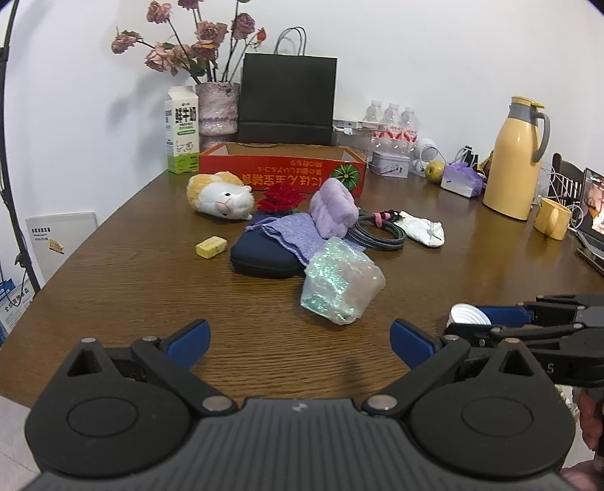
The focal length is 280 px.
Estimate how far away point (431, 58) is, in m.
0.721
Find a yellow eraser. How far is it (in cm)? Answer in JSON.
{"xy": [212, 246], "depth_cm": 30.5}
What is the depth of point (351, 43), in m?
0.690
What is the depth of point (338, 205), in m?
0.326
